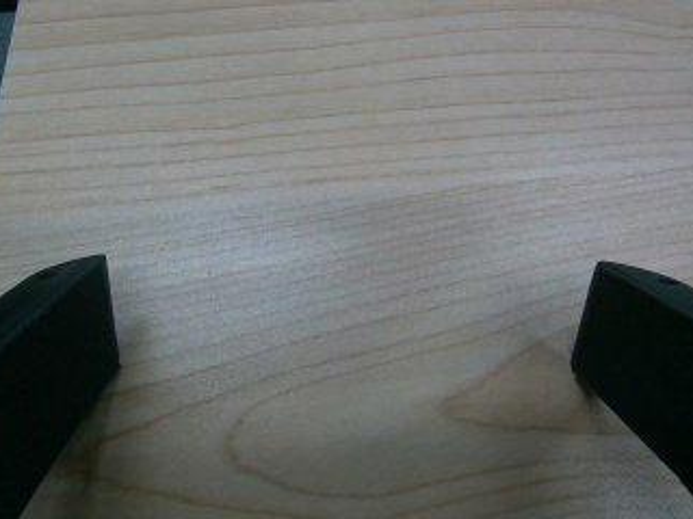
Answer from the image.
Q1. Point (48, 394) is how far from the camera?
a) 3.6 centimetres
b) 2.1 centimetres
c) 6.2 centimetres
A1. c

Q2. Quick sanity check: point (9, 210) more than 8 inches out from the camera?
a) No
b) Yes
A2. a

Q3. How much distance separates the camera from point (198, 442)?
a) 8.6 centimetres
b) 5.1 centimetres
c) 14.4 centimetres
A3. a

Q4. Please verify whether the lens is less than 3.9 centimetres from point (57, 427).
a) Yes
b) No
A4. b

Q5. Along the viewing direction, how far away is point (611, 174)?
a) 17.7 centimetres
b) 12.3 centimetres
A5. b

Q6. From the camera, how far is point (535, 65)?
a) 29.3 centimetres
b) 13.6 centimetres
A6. b

